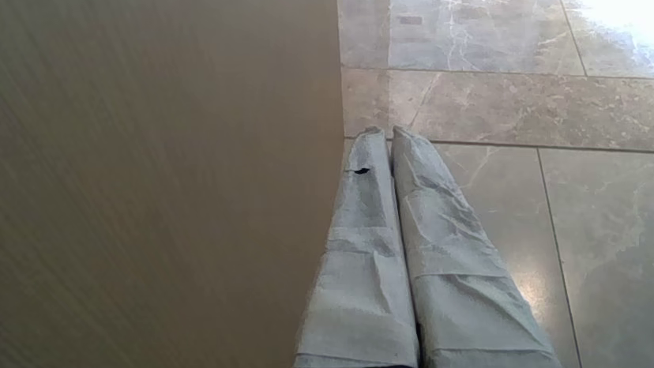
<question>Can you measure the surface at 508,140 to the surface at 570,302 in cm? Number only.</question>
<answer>37.7</answer>
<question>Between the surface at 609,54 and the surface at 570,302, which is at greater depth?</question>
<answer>surface at 609,54</answer>
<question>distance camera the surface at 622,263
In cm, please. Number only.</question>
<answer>86.5</answer>
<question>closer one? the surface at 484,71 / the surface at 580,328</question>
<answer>surface at 580,328</answer>
